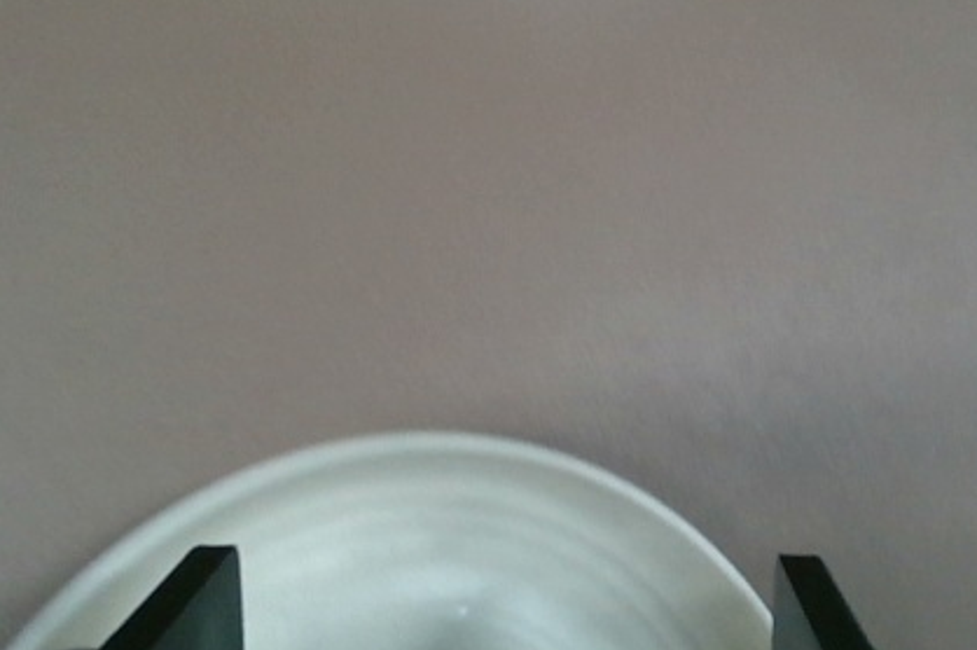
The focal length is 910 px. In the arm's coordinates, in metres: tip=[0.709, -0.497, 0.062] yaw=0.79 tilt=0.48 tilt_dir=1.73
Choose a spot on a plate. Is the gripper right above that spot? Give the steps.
Plate: at (461, 597)
Where the gripper would land: (459, 583)
Offset right in the picture ≈ 0.001 m
Offset up in the picture ≈ -0.003 m
Picture right, in the arm's axes = (cos(yaw), sin(yaw)) = (cos(0.79), sin(0.79)) = (0.704, 0.710)
Picture up, in the arm's axes = (-sin(yaw), cos(yaw)) = (-0.710, 0.704)
Move = offset right × picture right + offset up × picture up = 0.001 × (0.704, 0.710) + (-0.003) × (-0.710, 0.704) = (0.003, -0.001) m
Goal = tip + move = (0.709, -0.497) + (0.003, -0.001) = (0.712, -0.498) m
Length of the move = √(0.003² + (-0.001)²) = 0.003 m
Lined up (within 0.02 m)? 0.003 < 0.02, so yes
